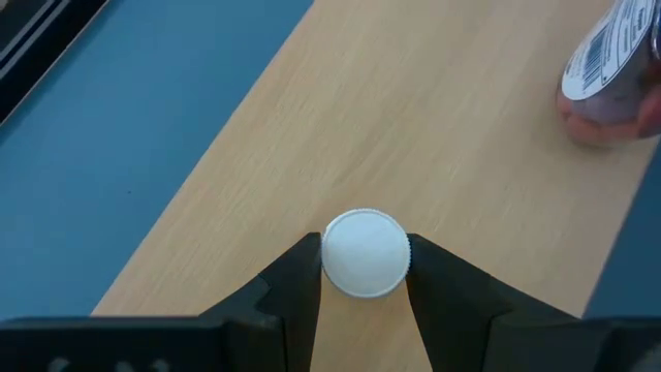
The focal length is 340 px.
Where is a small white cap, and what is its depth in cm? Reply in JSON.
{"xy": [366, 246], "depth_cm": 9.6}
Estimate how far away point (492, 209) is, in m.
0.166
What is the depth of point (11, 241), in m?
0.254
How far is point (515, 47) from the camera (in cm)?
19.6
